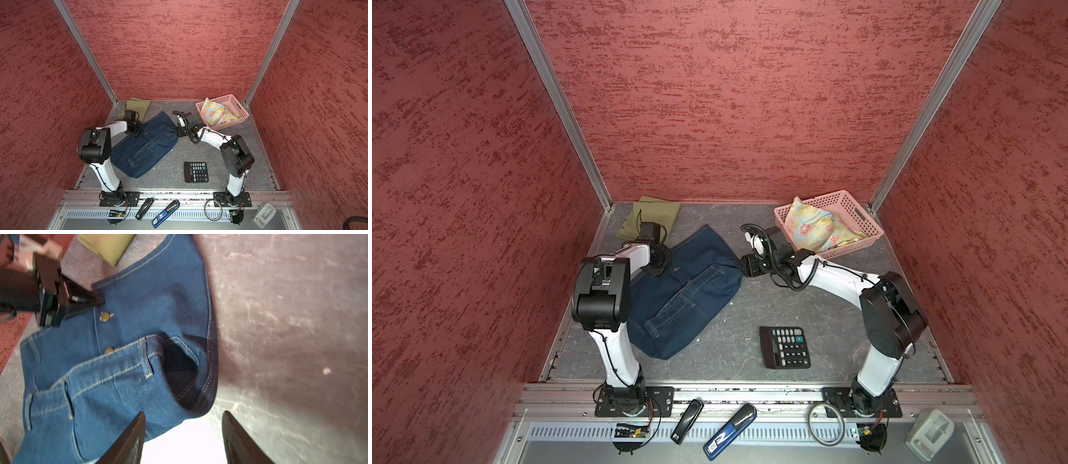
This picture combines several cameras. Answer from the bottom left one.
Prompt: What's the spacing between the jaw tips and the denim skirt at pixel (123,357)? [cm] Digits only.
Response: 12.9

